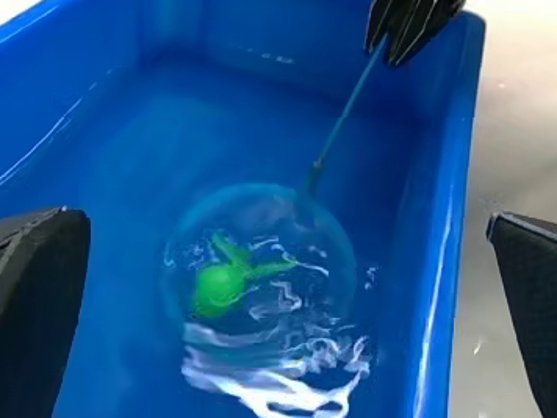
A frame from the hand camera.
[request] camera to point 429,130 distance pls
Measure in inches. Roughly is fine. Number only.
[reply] 12
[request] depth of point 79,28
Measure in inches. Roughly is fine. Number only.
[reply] 11
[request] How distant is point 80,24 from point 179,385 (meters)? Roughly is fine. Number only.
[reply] 0.17
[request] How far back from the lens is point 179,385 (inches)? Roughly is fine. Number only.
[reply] 8
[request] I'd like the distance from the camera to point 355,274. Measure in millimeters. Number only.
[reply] 241
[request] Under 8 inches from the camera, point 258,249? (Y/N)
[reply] N
